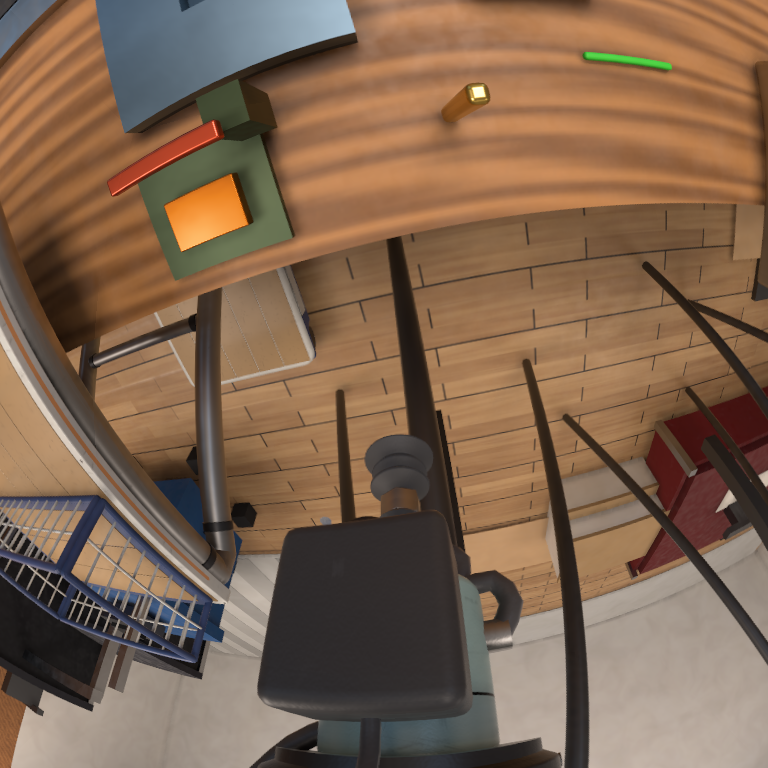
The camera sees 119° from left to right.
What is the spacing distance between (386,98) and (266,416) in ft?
4.563

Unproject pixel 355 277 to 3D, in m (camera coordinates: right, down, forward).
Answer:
(-0.094, -0.352, 1.187)

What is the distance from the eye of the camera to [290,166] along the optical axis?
0.332 meters

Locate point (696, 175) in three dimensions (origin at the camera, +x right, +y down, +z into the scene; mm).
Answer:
(402, -268, 300)

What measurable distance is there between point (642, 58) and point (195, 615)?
195.3 cm

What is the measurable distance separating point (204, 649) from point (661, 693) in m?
4.653

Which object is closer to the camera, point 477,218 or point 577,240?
point 477,218

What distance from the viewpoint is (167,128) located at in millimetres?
294

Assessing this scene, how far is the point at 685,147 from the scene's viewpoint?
0.283m

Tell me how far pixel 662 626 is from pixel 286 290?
526.1 centimetres

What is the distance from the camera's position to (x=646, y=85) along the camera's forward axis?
0.818ft

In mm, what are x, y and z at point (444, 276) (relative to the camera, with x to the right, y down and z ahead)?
(201, -356, 1182)

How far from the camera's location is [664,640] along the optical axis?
2763 mm

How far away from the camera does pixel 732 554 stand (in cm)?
279.7

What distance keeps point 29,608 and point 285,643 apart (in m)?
2.467

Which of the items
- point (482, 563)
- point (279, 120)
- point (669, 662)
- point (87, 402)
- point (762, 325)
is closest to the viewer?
point (279, 120)

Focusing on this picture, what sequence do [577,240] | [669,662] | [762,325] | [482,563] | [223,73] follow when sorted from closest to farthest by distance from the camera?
[223,73]
[577,240]
[762,325]
[482,563]
[669,662]

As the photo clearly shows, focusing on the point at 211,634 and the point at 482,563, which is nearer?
the point at 211,634

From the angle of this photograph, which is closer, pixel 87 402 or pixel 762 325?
pixel 87 402

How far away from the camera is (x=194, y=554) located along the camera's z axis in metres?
0.470

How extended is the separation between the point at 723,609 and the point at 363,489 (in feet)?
16.723

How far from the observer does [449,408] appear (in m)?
1.486

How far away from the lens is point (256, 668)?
380.3 cm
